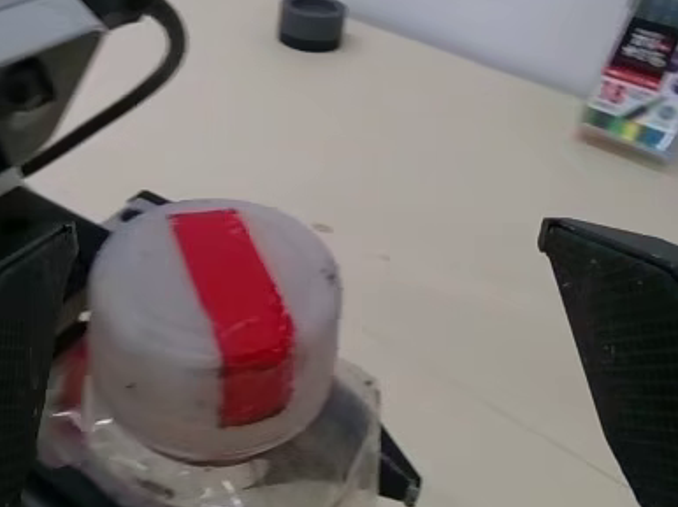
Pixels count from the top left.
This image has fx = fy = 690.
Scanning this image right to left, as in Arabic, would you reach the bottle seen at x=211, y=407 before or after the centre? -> After
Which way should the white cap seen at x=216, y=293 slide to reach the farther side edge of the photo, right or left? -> Right
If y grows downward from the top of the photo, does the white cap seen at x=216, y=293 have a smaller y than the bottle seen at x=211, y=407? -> Yes
